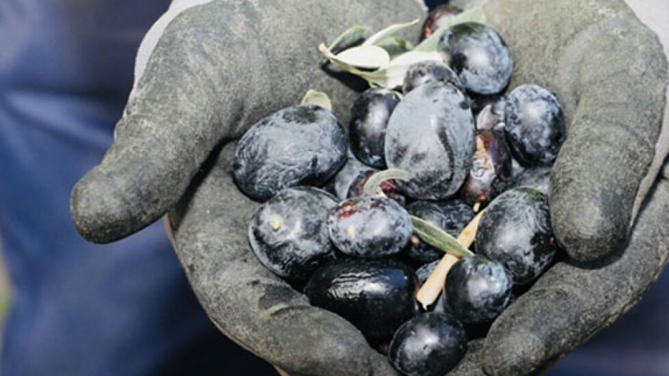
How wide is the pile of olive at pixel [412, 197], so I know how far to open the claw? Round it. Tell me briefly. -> I'd say 10 cm.
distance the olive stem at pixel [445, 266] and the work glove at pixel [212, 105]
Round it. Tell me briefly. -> Around 9 cm.
